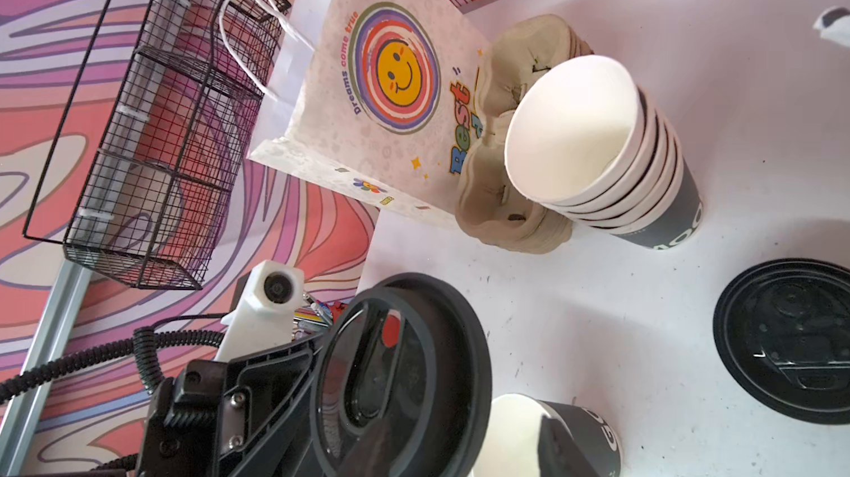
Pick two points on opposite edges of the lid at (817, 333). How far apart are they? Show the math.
Real size ≈ 9.1 cm
Opposite edges: (785, 413), (844, 268)
Size in the image = √((844 - 785)² + (413 - 268)²) = 157 px
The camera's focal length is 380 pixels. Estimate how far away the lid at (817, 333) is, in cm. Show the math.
Depth = focal length · real size / size in the image = 380 · 9.1 / 157 = 22.0 cm
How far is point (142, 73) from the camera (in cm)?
47.9
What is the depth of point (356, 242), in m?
0.737
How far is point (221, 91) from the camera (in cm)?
55.0
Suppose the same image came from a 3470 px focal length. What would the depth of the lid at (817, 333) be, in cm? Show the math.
Depth = focal length · real size / size in the image = 3470 · 9.1 / 157 = 201.1 cm
